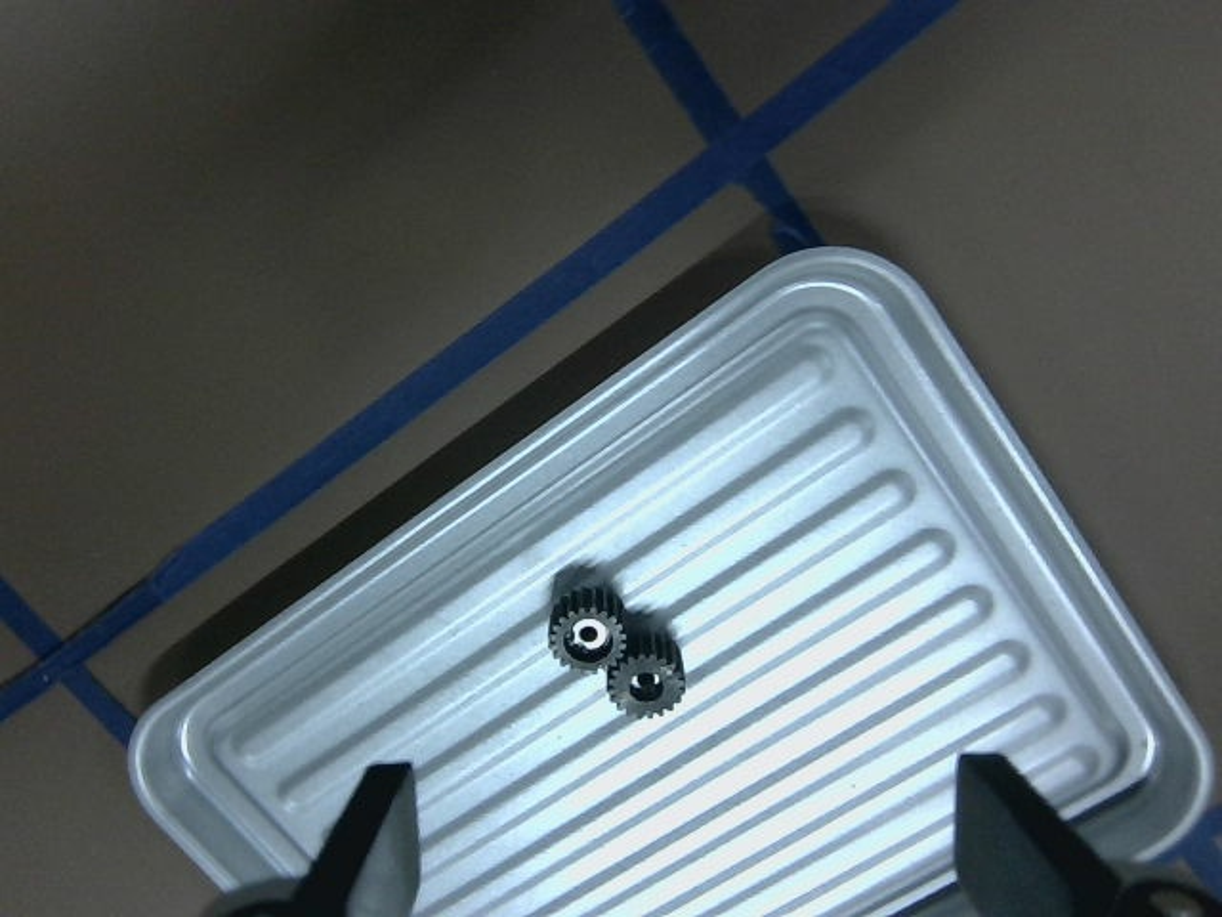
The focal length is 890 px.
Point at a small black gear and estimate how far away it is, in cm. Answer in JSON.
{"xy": [587, 639], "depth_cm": 24.3}
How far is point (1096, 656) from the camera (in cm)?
24.5
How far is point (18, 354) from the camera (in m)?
0.24
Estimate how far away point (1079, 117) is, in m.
0.21
